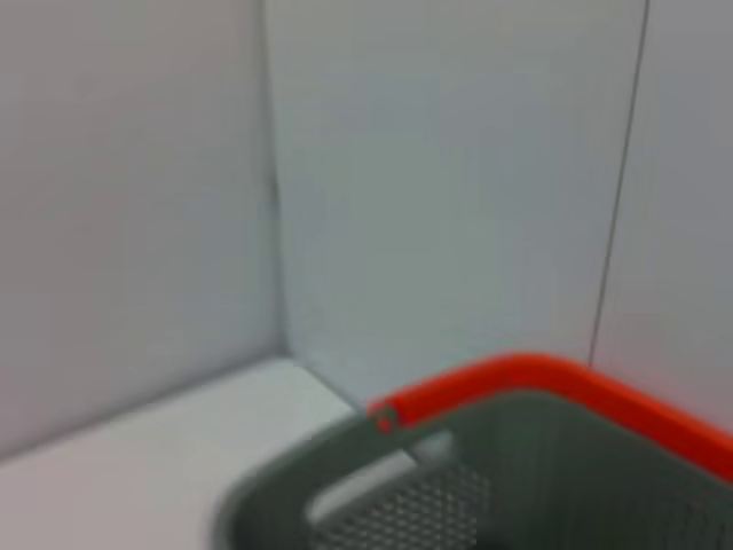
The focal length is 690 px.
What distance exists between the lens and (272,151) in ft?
2.255

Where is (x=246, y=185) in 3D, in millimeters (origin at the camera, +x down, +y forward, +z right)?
(-92, 689, -126)

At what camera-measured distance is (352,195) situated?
24.17 inches

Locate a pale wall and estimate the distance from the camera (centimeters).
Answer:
[434, 172], 52.3 centimeters

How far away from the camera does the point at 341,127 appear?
1.956 ft

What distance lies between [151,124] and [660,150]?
0.422 m

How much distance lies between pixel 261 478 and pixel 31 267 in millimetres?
362

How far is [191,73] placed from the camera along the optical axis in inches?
24.06

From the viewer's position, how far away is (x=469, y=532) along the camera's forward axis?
49.9cm

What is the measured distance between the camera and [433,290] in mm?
567

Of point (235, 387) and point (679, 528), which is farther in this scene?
point (235, 387)

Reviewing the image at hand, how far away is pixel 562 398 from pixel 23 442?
1.629ft

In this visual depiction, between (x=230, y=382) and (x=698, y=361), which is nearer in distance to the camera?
(x=698, y=361)

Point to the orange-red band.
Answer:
(540, 384)

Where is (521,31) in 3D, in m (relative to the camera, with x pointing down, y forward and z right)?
(-0.149, 0.422, 0.089)

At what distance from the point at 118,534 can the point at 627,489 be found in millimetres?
381

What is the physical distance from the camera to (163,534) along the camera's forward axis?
54.8 centimetres

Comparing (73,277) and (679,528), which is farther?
(73,277)

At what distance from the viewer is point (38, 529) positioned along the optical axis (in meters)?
0.552
